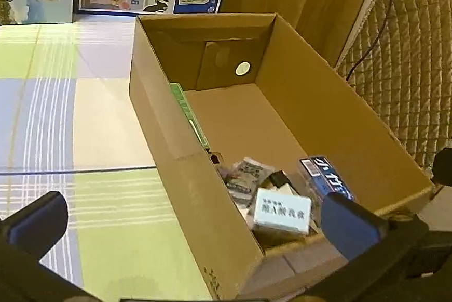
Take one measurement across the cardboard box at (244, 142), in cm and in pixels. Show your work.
Physical size ≈ 24.4 cm
Edge pixels: (162, 179), (355, 93)
Apparent size = √((355 - 162)² + (179 - 93)²) = 211 px
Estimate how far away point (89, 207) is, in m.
0.399
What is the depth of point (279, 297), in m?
0.342
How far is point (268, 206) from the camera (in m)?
0.256
